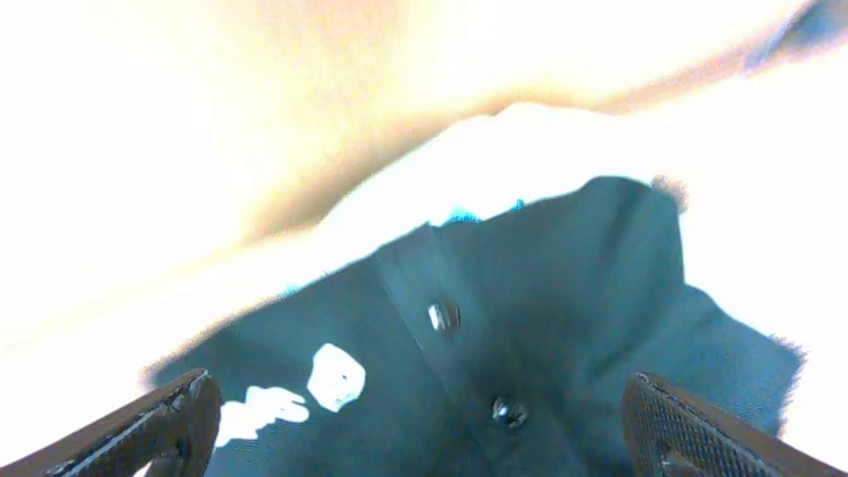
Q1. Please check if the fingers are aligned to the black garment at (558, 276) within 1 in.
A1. No.

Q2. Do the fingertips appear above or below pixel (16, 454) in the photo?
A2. Above.

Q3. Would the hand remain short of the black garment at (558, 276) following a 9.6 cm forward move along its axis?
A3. No.

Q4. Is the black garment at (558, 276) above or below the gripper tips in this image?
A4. Above.

